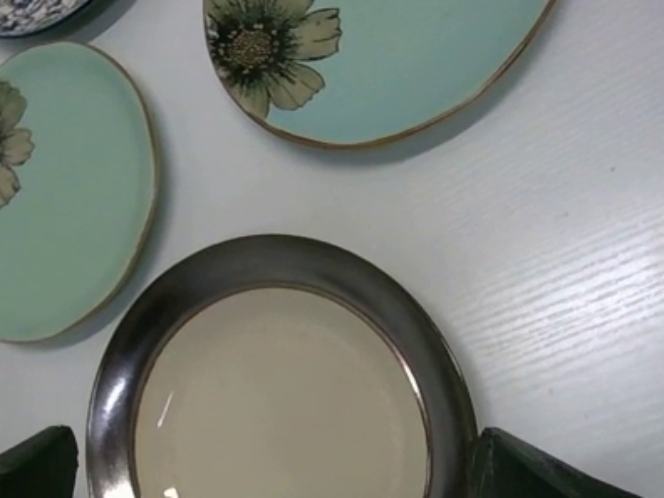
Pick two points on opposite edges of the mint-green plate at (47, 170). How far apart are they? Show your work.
Actual span ≈ 19.6 cm
Opposite edges: (21, 341), (71, 44)
Apparent span = √((71 − 21)² + (341 − 44)²) = 301 px
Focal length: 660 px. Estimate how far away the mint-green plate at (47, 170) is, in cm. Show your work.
Distance = focal length × actual span ÷ apparent span = 660 × 19.6 ÷ 301 = 43.0 cm
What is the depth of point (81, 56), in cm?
42.1
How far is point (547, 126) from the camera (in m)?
0.31
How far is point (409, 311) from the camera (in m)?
0.31
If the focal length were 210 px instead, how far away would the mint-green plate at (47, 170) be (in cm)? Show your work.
Distance = focal length × actual span ÷ apparent span = 210 × 19.6 ÷ 301 = 13.7 cm
